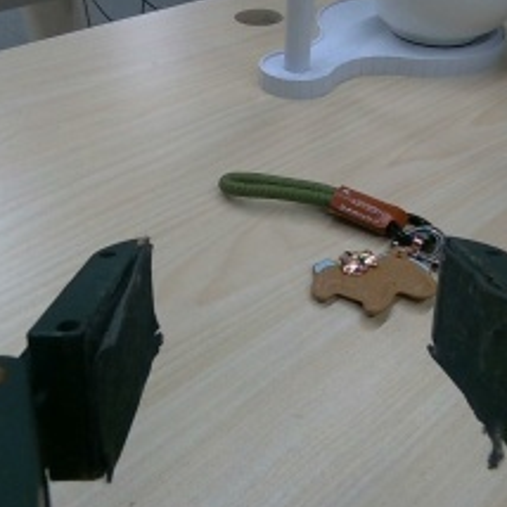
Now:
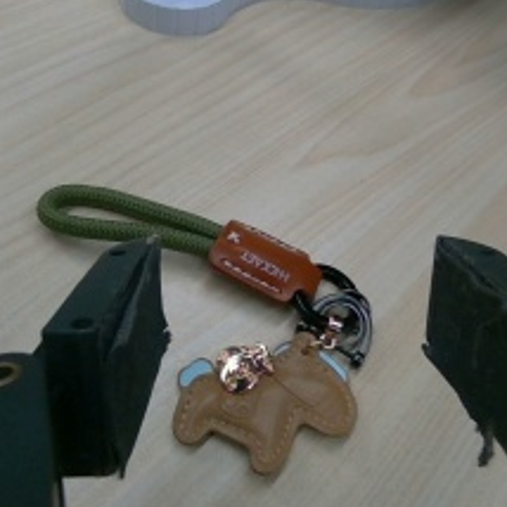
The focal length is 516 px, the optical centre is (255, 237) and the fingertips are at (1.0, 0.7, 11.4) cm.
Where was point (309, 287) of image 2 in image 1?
[400, 221]
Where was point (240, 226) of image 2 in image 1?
[349, 188]
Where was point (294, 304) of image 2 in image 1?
[390, 232]
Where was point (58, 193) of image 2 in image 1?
[231, 174]
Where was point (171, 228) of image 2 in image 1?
[304, 190]
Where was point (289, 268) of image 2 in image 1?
[385, 210]
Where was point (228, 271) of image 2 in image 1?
[344, 211]
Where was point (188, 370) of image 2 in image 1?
[319, 264]
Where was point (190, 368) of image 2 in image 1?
[321, 263]
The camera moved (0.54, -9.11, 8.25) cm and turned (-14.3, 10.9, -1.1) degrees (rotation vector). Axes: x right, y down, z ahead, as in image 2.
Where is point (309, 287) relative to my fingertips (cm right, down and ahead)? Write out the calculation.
Match in image 1: (400, 221)
Lens distortion: small
Corrected for the turn = (400, 221) rotated by (14.3, -10.9, 1.1) degrees = (303, 93)
Shift in y = 93 - 287 = -194 px
Pixels from centre = 93 - 237 = -144 px
Depth = (focal length * move down - pixels from centre * move ahead) / shift = (516 * (-9.11) - (-144) * 8.25) / (-194) = (-4700.76 - (-1188)) / (-194) = -3512.76 / (-194) = 18.1 cm
Right of the camera = (x - centre x) * depth / focal length = (309 - 255) * 18.1 / 516 = 1.9 cm
Down from the camera = (y - centre y) * depth / focal length = (287 - 237) * 18.1 / 516 = 1.8 cm
Offset = (right, down, depth) - fingertips = (1.9, 1.8, 18.1) - (1.0, 0.7, 11.4) = (0.9, 1.1, 6.7) cm
Between the fingers? no
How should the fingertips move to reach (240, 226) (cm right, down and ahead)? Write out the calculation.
Match in image 1: (349, 188)
Lens distortion: small
Corrected for the turn = (349, 188) rotated by (14.3, -10.9, 1.1) degrees = (254, 55)
Shift in y = 55 - 226 = -171 px
Pixels from centre = 55 - 237 = -182 px
Depth = (focal length * move down - pixels from centre * move ahead) / shift = (516 * (-9.11) - (-182) * 8.25) / (-171) = (-4700.76 - (-1501.5)) / (-171) = -3199.26 / (-171) = 18.7 cm
Right of the camera = (x - centre x) * depth / focal length = (240 - 255) * 18.7 / 516 = -0.5 cm
Down from the camera = (y - centre y) * depth / focal length = (226 - 237) * 18.7 / 516 = -0.4 cm
Offset = (right, down, depth) - fingertips = (-0.5, -0.4, 18.7) - (1.0, 0.7, 11.4) = (-1.5, -1.1, 7.3) cm
Between the fingers? no
